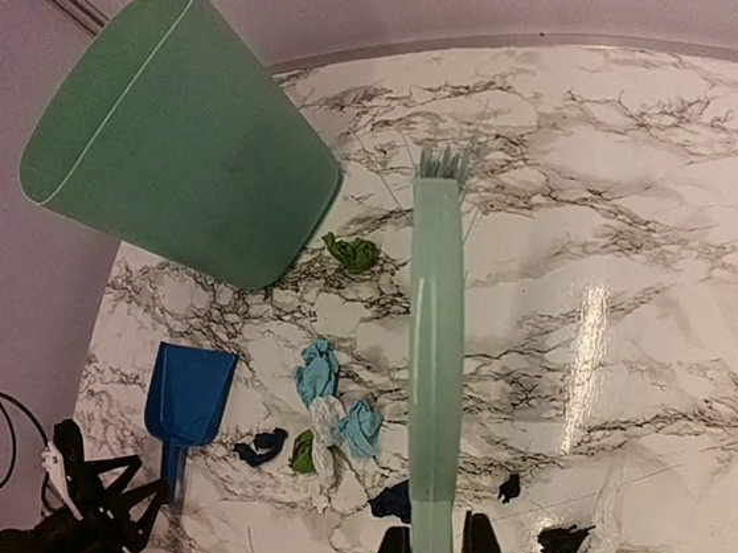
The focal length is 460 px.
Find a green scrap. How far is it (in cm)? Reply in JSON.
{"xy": [360, 254], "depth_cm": 41.4}
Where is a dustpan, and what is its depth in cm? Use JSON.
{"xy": [192, 377], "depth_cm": 48.0}
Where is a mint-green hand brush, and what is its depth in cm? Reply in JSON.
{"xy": [437, 347], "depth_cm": 8.5}
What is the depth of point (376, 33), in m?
0.522
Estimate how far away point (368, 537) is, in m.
0.363
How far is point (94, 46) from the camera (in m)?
0.326
